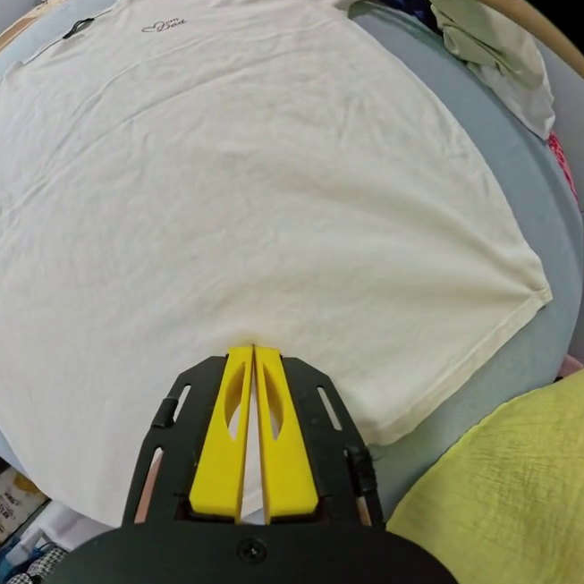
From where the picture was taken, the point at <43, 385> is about 8.0 inches away.
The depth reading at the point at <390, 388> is 10.3 inches.
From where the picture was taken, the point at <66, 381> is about 8.3 inches away.
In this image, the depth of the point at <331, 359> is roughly 10.3 inches.
